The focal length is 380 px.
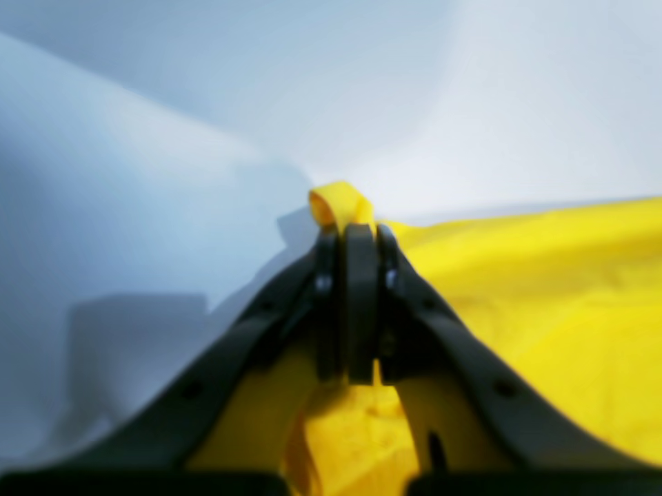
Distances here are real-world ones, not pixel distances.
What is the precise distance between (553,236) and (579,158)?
39 millimetres

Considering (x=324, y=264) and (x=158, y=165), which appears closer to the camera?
(x=324, y=264)

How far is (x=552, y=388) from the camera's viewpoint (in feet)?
0.44

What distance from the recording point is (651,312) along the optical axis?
0.14 meters

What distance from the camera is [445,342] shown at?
71mm

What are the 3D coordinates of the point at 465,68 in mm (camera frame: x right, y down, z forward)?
(55, -73, 150)

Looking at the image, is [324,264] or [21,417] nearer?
[324,264]

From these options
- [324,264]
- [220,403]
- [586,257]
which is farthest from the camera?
[586,257]

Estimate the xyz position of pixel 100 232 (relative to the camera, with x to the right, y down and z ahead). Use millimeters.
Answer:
(-87, -6, 146)

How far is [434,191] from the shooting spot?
0.480 feet

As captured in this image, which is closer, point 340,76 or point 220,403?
point 220,403

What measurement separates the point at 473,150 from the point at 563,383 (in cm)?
9.5

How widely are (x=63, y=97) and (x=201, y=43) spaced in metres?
0.06

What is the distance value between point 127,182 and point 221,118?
0.04 metres

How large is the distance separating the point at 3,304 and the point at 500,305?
0.598 feet

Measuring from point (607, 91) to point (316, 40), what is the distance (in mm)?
122

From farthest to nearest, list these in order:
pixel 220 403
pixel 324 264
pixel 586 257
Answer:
pixel 586 257 > pixel 324 264 > pixel 220 403

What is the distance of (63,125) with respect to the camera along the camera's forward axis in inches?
5.85

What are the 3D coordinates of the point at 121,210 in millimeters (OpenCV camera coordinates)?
(-79, -14, 146)

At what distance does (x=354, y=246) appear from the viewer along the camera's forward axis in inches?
3.97

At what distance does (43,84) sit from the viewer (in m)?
0.15

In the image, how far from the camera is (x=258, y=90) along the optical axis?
150 mm

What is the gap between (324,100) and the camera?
150 mm
